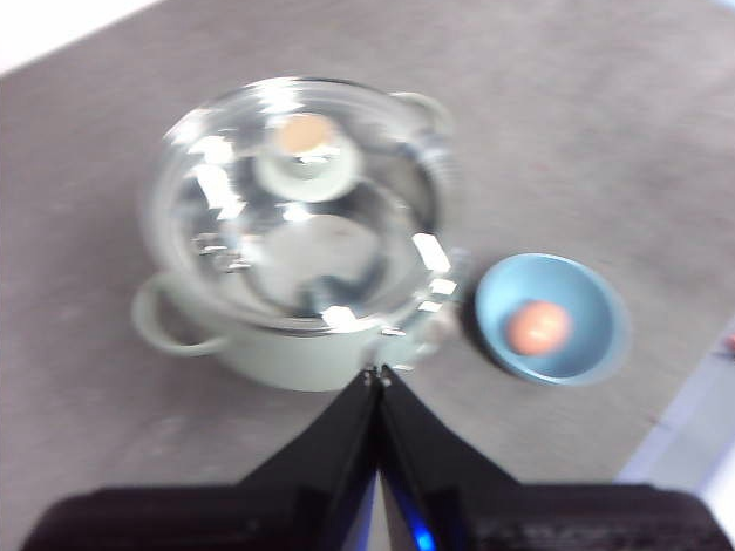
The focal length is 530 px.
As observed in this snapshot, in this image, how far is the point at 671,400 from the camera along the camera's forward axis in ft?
1.552

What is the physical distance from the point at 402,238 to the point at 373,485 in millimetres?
388

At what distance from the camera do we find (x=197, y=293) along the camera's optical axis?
1.188ft

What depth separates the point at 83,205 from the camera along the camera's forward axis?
566 millimetres

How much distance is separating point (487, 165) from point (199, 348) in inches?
15.12

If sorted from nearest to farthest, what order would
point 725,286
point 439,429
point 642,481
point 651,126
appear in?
point 439,429
point 642,481
point 725,286
point 651,126

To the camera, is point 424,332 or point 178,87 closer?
point 424,332

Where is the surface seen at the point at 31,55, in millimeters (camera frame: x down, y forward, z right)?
(-272, 666, -416)

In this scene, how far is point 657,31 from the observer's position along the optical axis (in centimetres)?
72.5

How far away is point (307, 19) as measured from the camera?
71.0cm

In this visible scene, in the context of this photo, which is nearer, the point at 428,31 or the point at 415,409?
the point at 415,409

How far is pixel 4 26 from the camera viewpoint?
0.620m

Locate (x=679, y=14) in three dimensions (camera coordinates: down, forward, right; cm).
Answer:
(-36.9, 74.4, 44.0)

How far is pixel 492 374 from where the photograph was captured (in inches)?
18.97

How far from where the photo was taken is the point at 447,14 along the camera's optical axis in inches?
28.57

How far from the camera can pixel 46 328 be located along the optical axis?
49.7cm

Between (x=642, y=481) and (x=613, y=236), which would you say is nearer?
(x=642, y=481)

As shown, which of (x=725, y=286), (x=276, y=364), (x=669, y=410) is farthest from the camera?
(x=725, y=286)

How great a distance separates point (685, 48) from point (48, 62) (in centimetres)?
82.3

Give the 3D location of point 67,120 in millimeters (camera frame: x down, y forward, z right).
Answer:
(-180, 624, -346)

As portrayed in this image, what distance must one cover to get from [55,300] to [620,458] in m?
0.529

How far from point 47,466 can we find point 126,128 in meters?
0.371

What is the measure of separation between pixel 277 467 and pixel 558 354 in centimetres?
42.4
